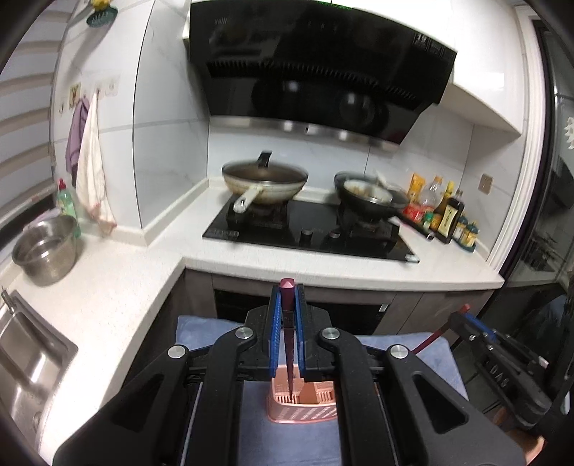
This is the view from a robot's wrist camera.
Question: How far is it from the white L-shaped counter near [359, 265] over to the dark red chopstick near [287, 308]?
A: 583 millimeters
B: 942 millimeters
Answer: A

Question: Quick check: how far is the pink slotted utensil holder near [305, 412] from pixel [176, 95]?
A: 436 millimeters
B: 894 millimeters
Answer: B

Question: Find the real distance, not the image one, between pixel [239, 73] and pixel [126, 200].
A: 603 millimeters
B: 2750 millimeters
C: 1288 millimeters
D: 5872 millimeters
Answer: A

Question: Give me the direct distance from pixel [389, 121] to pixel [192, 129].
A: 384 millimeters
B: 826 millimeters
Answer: B

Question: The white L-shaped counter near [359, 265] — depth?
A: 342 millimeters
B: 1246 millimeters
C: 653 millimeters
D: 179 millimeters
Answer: C

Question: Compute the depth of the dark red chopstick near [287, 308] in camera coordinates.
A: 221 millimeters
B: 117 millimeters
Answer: B

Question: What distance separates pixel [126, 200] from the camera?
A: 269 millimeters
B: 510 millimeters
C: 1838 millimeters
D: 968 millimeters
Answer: B

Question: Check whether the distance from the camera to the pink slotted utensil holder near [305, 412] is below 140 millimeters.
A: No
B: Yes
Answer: A

